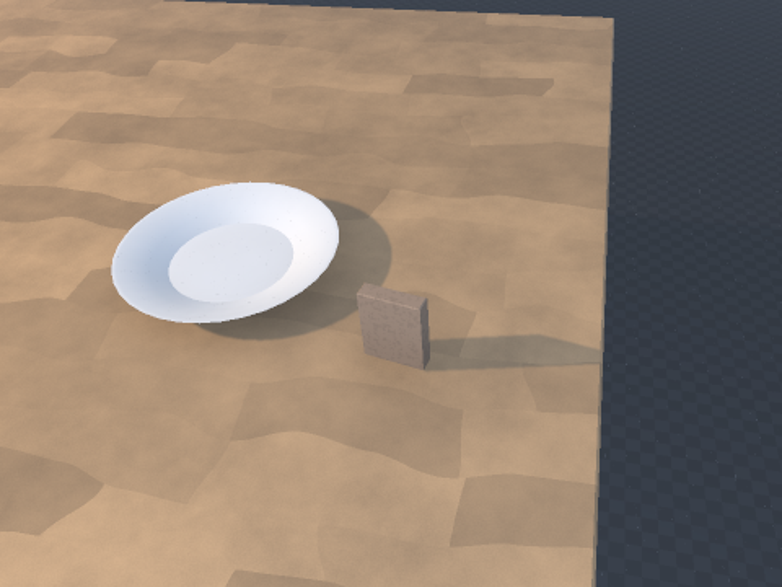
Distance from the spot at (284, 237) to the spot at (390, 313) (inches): 6.4 inches
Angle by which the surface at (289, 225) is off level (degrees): 25 deg
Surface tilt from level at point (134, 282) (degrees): 23 deg
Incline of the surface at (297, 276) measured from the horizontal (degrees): 24 deg
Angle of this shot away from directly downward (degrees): 48 deg
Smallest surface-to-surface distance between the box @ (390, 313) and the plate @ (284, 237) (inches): 2.2 inches
